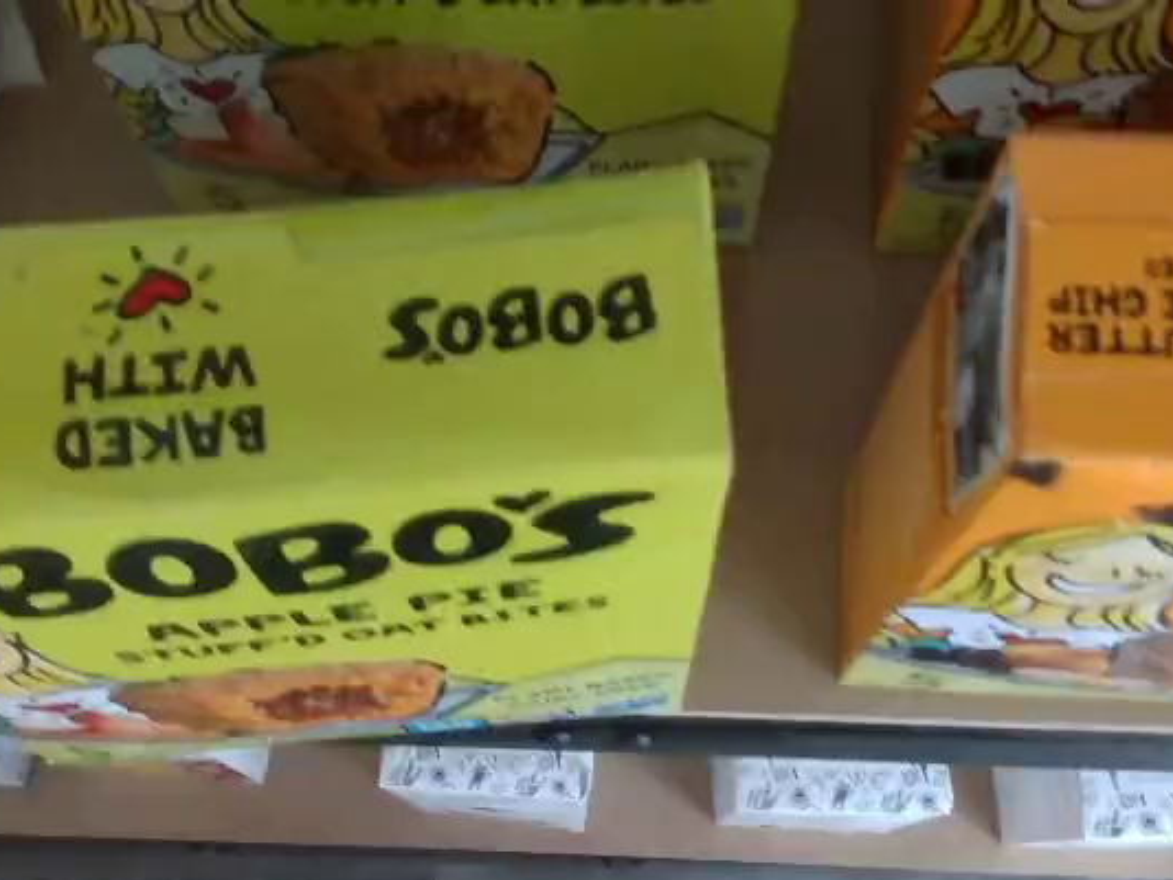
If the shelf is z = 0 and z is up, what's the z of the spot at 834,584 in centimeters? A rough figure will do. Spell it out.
zero centimetres
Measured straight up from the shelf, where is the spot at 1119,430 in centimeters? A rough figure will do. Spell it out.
fifteen centimetres
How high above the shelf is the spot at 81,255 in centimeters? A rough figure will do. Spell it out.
sixteen centimetres
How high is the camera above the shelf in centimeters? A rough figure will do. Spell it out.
thirty-two centimetres
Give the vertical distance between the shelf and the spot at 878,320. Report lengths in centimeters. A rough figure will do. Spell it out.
zero centimetres
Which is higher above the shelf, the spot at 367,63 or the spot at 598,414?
the spot at 598,414
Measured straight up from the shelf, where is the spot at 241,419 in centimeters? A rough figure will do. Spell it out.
fifteen centimetres
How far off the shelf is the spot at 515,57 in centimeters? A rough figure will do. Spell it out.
eight centimetres
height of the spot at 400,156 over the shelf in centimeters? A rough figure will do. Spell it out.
four centimetres
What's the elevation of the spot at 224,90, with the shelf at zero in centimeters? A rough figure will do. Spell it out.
six centimetres
